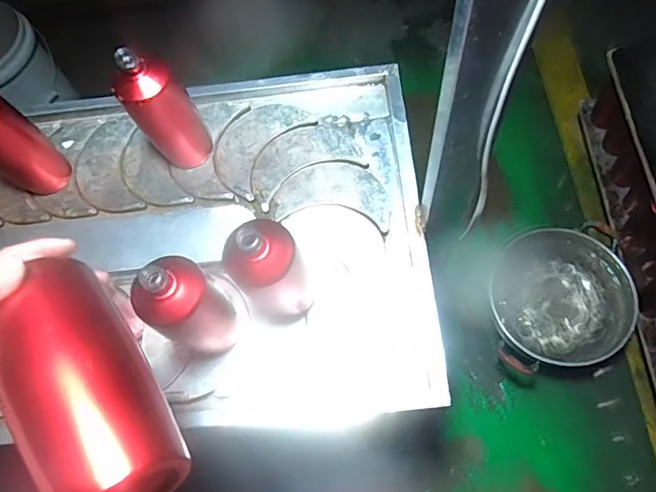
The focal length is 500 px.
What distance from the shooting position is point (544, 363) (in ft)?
3.590

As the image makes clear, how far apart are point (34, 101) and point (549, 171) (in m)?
1.612

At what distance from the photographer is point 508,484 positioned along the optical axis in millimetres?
1173

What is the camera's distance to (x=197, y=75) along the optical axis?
1.913 meters

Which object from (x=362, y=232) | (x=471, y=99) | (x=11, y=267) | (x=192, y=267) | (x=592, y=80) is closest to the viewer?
(x=11, y=267)

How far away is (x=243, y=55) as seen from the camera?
187.9cm

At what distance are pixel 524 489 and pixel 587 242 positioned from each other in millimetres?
613

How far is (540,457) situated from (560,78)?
3.927 ft

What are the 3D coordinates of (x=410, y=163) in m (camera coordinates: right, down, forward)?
(0.123, -0.123, 0.743)

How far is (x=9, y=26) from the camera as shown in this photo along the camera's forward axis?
144.7 cm

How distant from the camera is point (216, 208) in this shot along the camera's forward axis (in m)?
0.765

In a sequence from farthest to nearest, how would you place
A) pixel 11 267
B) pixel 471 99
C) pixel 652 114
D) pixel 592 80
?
pixel 592 80 > pixel 652 114 > pixel 471 99 > pixel 11 267

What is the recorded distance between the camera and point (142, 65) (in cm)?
65.5

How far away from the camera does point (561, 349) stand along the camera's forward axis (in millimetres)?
1185

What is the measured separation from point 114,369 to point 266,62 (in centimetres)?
174.1

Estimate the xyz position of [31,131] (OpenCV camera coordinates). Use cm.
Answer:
(-42.6, -16.5, 74.3)

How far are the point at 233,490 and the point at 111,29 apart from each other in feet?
5.040

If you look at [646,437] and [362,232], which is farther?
[646,437]

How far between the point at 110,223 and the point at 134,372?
0.489 m

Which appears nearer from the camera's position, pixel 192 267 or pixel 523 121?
pixel 192 267

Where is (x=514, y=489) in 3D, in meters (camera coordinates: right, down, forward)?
(0.441, 0.576, 1.168)

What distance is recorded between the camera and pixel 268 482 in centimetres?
126.0

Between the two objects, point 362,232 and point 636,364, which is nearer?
point 362,232
